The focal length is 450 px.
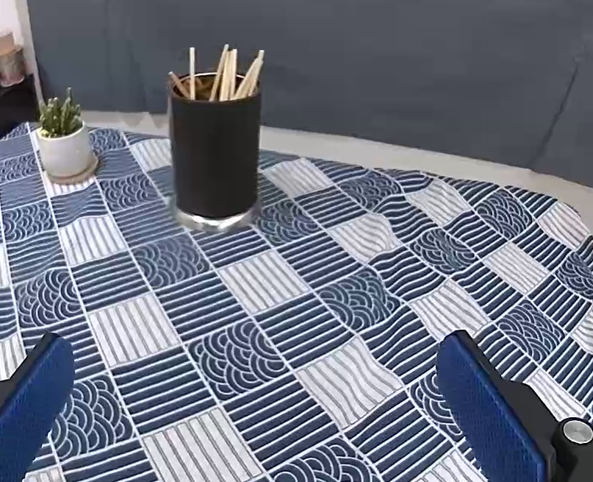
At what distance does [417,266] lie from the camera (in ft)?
1.73

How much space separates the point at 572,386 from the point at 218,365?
0.37 meters

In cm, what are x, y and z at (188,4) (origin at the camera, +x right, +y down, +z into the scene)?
(-16.1, -36.5, 61.7)

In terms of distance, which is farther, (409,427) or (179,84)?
(179,84)

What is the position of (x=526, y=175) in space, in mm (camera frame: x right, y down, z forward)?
(406, -107, 716)

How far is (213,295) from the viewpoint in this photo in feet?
1.52

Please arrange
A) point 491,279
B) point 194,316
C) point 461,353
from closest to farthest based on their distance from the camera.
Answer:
point 461,353 < point 194,316 < point 491,279

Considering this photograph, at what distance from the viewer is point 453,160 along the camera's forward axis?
721mm

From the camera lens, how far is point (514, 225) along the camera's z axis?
602 mm

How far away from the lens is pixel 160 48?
0.67 m

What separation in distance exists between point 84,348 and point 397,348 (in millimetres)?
302

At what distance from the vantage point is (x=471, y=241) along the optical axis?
22.38 inches

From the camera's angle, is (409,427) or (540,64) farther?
(540,64)

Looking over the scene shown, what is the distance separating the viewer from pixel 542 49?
1.889ft

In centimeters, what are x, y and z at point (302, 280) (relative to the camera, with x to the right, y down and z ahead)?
(0.7, 4.3, 49.5)

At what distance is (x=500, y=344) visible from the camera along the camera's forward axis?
0.44 meters

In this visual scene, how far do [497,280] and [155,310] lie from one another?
40.0cm

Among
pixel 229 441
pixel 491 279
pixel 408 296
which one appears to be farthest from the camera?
pixel 491 279

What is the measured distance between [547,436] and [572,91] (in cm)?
72.1

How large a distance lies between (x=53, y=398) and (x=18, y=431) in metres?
0.02

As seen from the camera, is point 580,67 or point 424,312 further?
point 580,67

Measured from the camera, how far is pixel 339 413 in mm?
371

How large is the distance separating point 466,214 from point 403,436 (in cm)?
35.4
